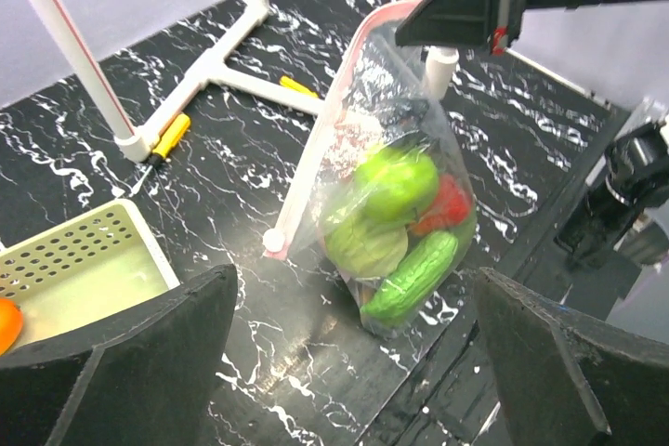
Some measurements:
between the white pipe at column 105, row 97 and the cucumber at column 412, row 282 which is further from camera white pipe
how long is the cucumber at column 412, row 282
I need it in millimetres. 116
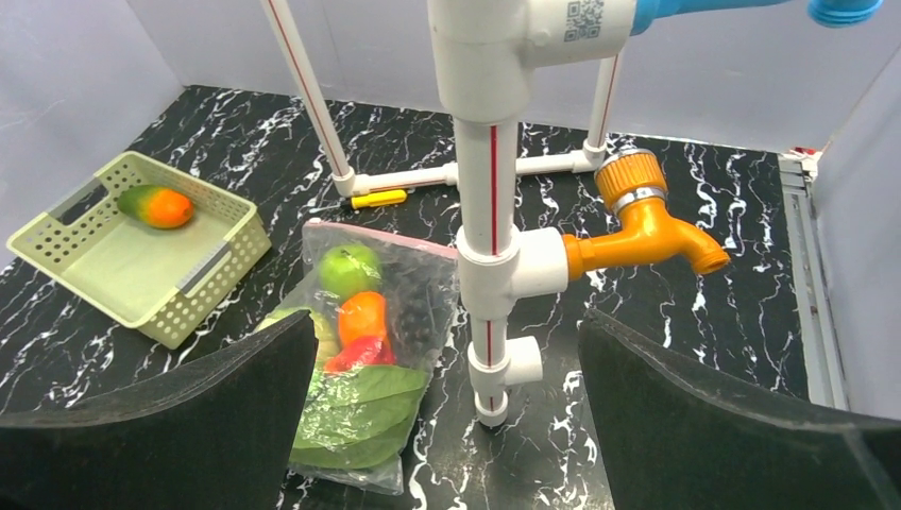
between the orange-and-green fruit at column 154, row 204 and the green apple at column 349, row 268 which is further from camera orange-and-green fruit
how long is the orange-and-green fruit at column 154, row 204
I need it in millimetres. 109
